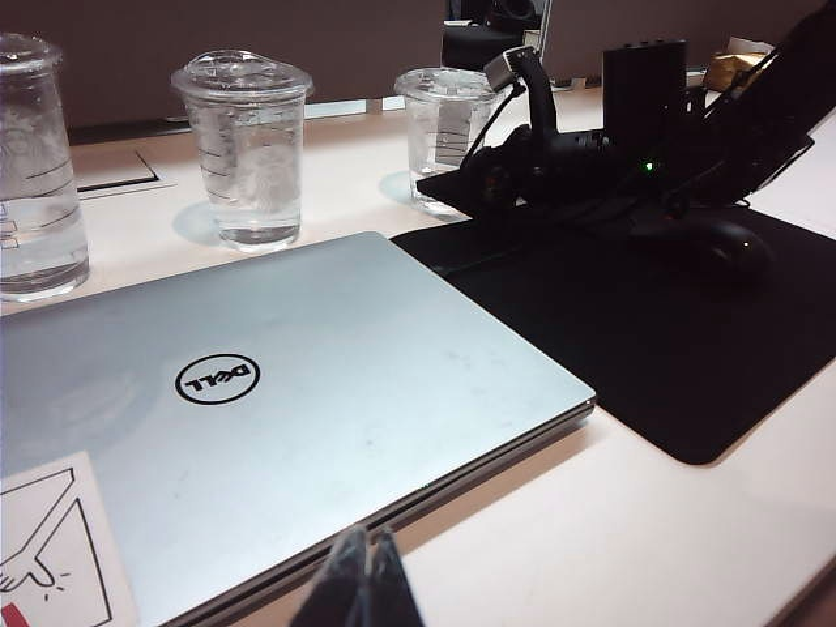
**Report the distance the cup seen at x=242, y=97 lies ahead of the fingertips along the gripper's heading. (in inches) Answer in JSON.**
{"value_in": 13.7}

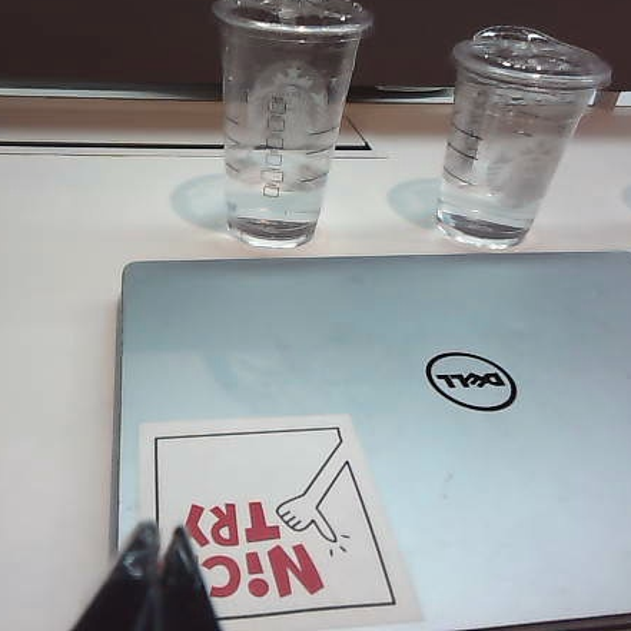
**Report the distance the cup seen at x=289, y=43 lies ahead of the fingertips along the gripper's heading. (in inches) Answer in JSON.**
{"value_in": 12.6}

